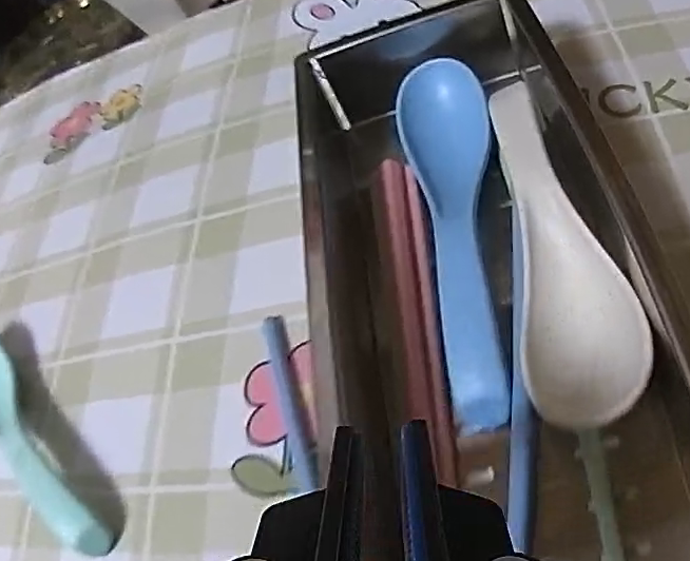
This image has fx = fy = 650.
Query: Which object lies further away from the lens, pixel column 132, row 276 or pixel column 467, row 365? Return JSON.
Result: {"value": "pixel column 132, row 276"}
Query: Please report the distance between the lens and pixel column 49, row 354. In millimetres, please. Return JSON.
Result: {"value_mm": 279}
Query: Quick one: pixel column 141, row 453 nearer the lens than pixel column 535, row 217? Return JSON.
Result: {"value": false}
Query: Can you estimate how far pixel column 608, row 209 is from pixel column 49, row 354, in millimetres? Return JSON.
Result: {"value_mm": 242}
Query: What's the z-distance of pixel column 608, row 209 from the camera, in millimetres? Return JSON.
Result: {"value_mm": 169}
